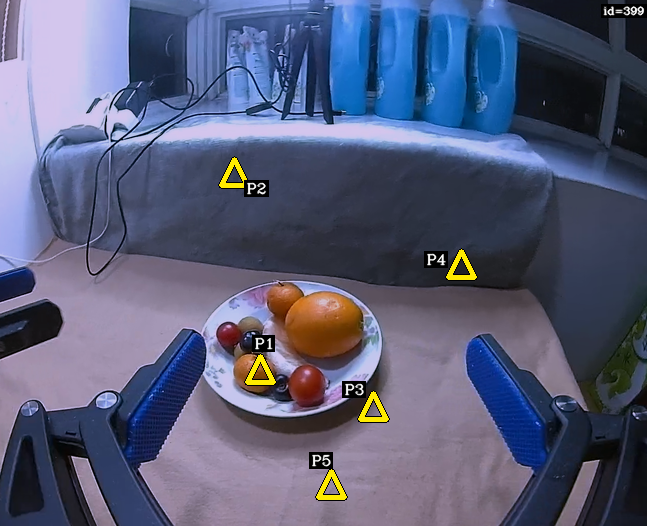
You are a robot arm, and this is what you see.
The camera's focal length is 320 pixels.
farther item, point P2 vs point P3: Point P2
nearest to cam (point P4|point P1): Point P1
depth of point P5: 19.9 centimetres
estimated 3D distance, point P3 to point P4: 21.7 centimetres
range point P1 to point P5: 11.5 centimetres
